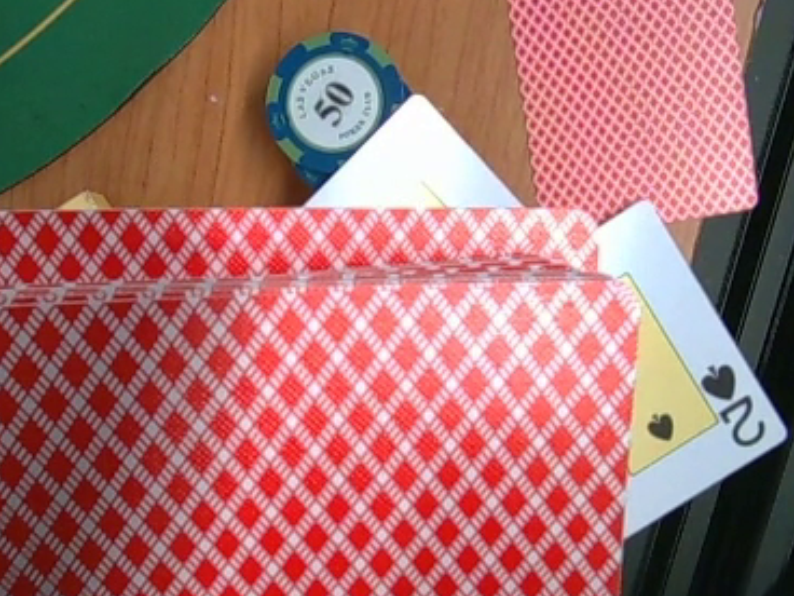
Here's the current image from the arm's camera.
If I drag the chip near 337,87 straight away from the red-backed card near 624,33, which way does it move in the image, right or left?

left

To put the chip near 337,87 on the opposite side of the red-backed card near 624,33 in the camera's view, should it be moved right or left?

right

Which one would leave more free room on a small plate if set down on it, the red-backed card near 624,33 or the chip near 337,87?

the chip

